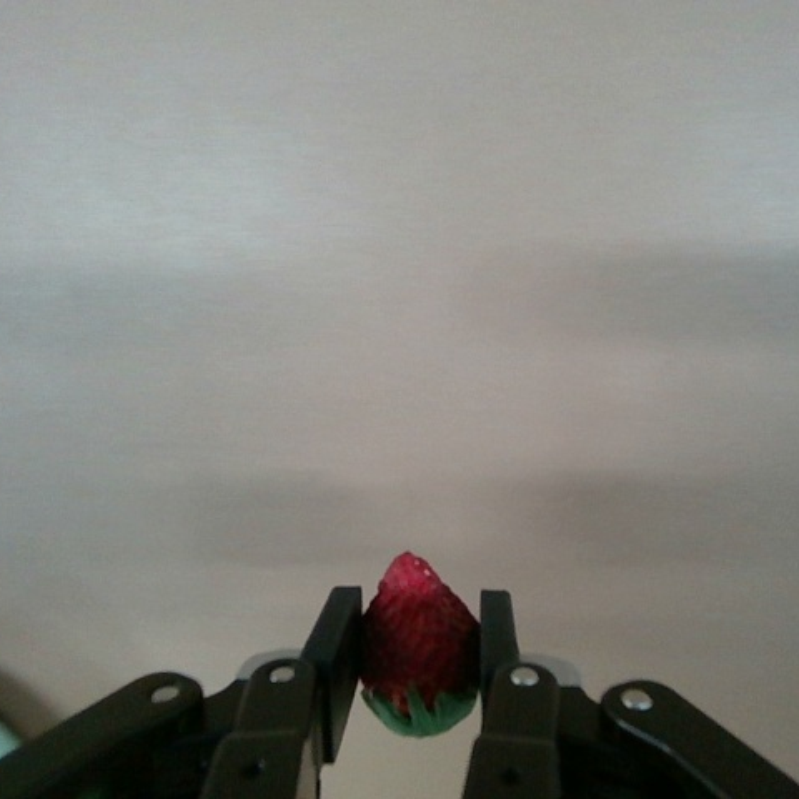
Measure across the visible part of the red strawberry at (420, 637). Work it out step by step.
Actual size ≈ 3.8 cm
Edge pixels: (420, 558), (420, 736)
Size in the image = 736 - 558 = 178 px
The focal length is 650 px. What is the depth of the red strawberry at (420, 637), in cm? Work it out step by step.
Distance = focal length × actual size / size in the image = 650 × 3.8 / 178 = 13.9 cm
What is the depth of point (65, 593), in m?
0.272
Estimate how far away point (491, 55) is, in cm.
21.2
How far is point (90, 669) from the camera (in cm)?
28.1
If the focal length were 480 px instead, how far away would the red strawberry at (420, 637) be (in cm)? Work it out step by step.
Distance = focal length × actual size / size in the image = 480 × 3.8 / 178 = 10.2 cm
